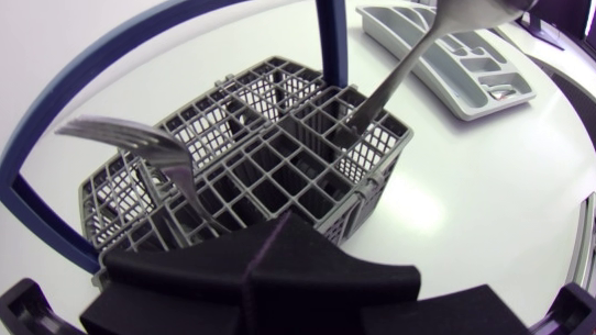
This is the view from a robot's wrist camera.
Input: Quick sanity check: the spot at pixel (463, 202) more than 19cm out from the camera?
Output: yep
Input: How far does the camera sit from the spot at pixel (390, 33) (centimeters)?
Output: approximately 38.7cm
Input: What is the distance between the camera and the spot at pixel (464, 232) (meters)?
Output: approximately 0.226m
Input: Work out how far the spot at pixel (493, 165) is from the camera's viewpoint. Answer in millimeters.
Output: approximately 272mm
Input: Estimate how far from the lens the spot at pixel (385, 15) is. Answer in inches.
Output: approximately 18.8in
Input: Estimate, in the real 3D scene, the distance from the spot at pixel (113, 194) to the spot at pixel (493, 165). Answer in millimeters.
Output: approximately 421mm
